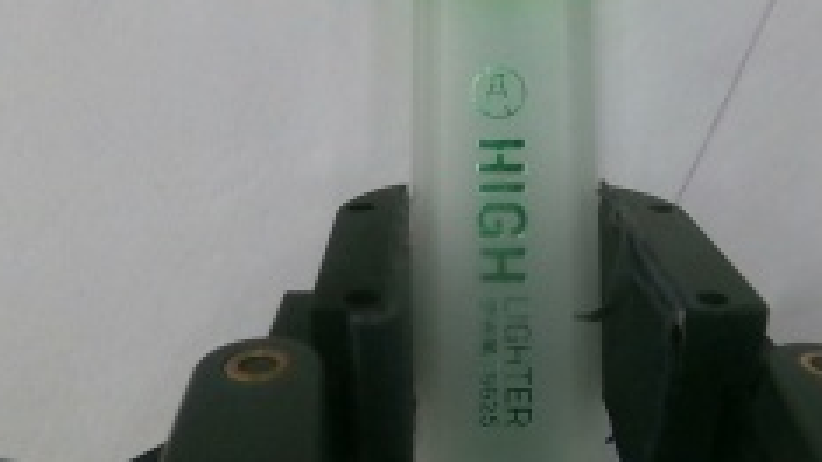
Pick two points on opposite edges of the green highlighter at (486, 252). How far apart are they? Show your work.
True size ≈ 2.3 cm
Endpoints: (411, 252), (596, 252)
Size in the image = 596 - 411 = 185 px
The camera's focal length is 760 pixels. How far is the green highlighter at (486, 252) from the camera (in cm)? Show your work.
Depth = focal length * true size / size in the image = 760 * 2.3 / 185 = 9.4 cm
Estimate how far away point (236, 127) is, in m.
0.116
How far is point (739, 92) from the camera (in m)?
0.114
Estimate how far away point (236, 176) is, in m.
0.116
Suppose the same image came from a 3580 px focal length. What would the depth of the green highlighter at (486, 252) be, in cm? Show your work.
Depth = focal length * true size / size in the image = 3580 * 2.3 / 185 = 44.5 cm
